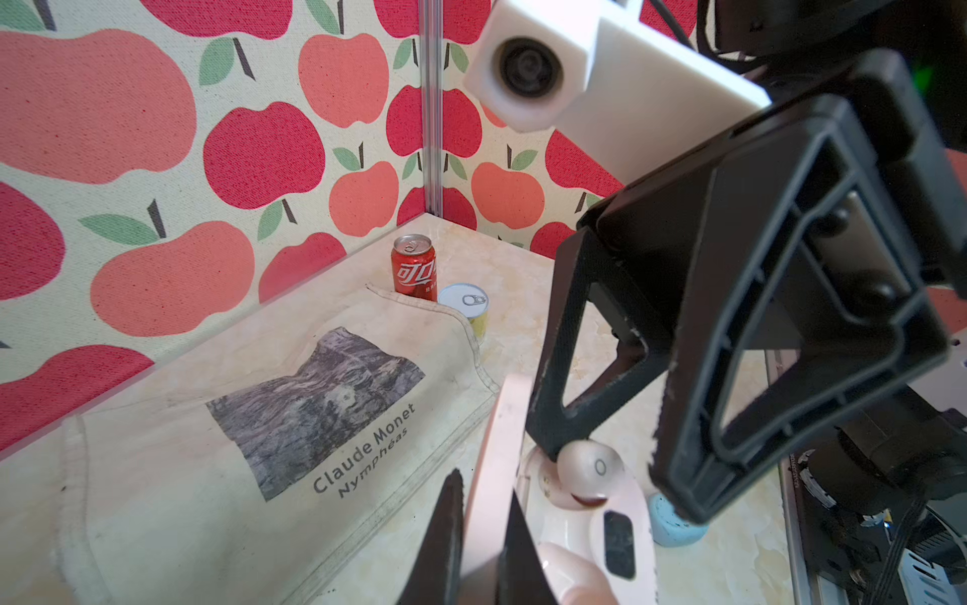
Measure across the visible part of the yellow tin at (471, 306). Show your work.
True size ≈ 7.7 cm
Edges: (449, 285), (486, 321)
Apparent size = √((486 − 449)² + (321 − 285)²) = 52 px
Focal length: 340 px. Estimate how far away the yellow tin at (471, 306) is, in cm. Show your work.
Depth = focal length × true size / apparent size = 340 × 7.7 / 52 = 50.3 cm
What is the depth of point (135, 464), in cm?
26.6
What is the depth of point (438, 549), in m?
0.067
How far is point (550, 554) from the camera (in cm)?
8.4
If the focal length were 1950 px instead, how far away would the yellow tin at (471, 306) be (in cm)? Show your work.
Depth = focal length × true size / apparent size = 1950 × 7.7 / 52 = 288.8 cm
